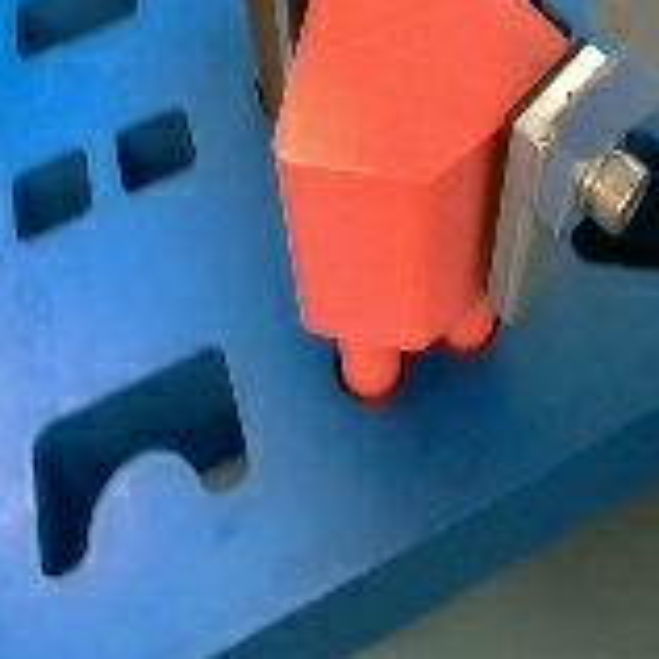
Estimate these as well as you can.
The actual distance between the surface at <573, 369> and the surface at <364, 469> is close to 0.053 meters.
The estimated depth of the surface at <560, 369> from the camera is 0.154 meters.
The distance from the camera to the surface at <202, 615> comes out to 0.141 meters.
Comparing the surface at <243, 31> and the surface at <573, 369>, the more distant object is the surface at <243, 31>.
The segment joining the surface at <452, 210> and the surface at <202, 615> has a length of 0.083 meters.
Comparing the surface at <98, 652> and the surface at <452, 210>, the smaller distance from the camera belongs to the surface at <452, 210>.
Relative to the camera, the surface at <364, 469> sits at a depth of 0.150 meters.
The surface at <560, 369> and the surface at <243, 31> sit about 0.134 meters from each other.
